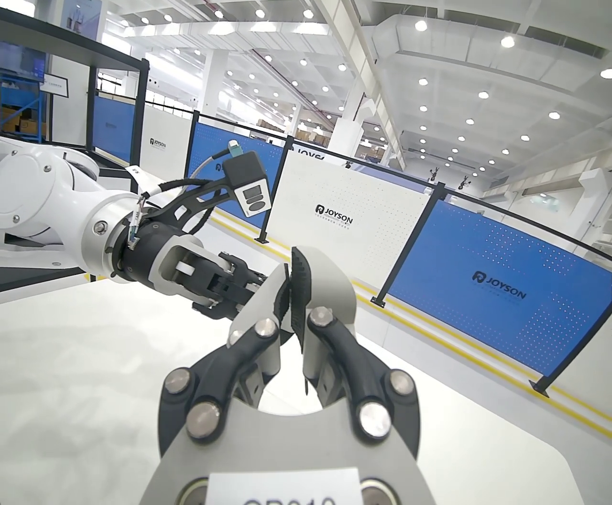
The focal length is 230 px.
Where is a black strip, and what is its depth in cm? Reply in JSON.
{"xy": [438, 193], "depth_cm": 166.5}
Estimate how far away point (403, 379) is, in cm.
6.7
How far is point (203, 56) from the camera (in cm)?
493.3
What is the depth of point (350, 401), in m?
0.06
